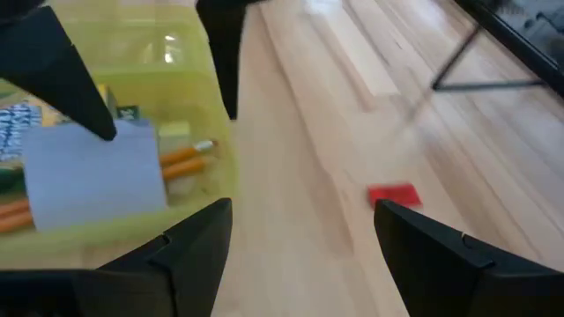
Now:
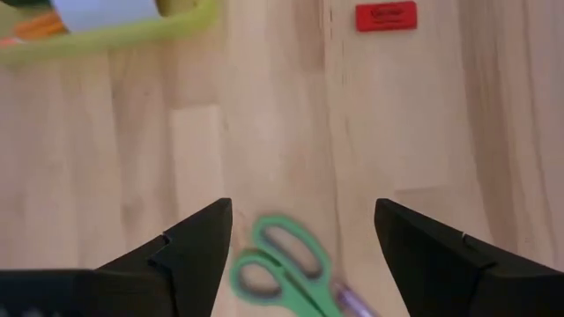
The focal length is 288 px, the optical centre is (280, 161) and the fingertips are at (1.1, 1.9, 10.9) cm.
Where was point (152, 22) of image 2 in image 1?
[154, 214]
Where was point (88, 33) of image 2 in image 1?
[61, 229]
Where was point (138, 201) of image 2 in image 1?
out of view
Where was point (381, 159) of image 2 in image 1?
out of view
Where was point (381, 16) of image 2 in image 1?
[389, 194]
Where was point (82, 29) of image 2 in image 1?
[54, 228]
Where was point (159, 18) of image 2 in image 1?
[166, 208]
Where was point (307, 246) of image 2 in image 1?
out of view
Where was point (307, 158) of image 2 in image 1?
out of view
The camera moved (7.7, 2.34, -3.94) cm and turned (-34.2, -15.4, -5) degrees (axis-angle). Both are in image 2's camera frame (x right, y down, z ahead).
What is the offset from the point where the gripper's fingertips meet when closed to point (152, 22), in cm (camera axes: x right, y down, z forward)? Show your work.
In image 1: (154, 214)
Lens distortion: small
Corrected for the turn = (154, 214) rotated by (34.2, 15.4, 5) degrees = (238, 28)
Disparity in x = 238 - 152 = 86 px
Pixels from centre = 238 - 280 = -42 px
Depth = (focal length × move right - pixels from centre × move ahead) / disparity = (288 × 7.7 - (-42) × (-3.94)) / 86 = (2217.6 - 165.48) / 86 = 2052.12 / 86 = 23.9 cm
Right of the camera ≈ -10.8 cm
Down from the camera ≈ -11.7 cm
From the fingertips = (right, down, depth) - fingertips = (-10.8, -11.7, 23.9) - (1.1, 1.9, 10.9) = (-11.9, -13.6, 13.0) cm
If I closed now, would that point be between the fingertips? no
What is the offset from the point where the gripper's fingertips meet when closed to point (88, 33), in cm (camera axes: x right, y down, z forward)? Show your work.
In image 1: (61, 229)
Lens distortion: small
Corrected for the turn = (61, 229) rotated by (34.2, 15.4, 5) degrees = (160, 38)
Disparity in x = 160 - 88 = 72 px
Pixels from centre = 160 - 280 = -120 px
Depth = (focal length × move right - pixels from centre × move ahead) / disparity = (288 × 7.7 - (-120) × (-3.94)) / 72 = (2217.6 - 472.8) / 72 = 1744.8 / 72 = 24.2 cm
Right of the camera ≈ -16.3 cm
Down from the camera ≈ -11.0 cm
From the fingertips = (right, down, depth) - fingertips = (-16.3, -11.0, 24.2) - (1.1, 1.9, 10.9) = (-17.4, -12.9, 13.3) cm
If I closed now, would that point be between the fingertips? no
